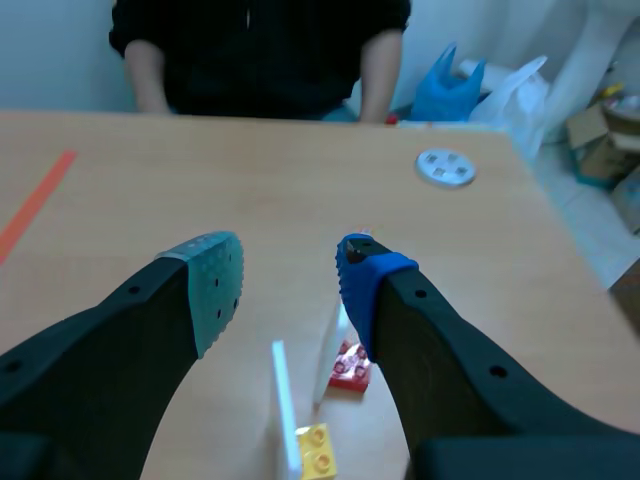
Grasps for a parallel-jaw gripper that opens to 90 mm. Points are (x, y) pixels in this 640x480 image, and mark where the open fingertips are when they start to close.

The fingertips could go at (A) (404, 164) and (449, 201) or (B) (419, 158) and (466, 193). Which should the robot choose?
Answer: B

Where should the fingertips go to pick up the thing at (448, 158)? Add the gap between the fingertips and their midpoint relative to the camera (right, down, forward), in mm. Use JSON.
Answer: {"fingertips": [[410, 174], [478, 183]], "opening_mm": 89, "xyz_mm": [153, -77, 508]}

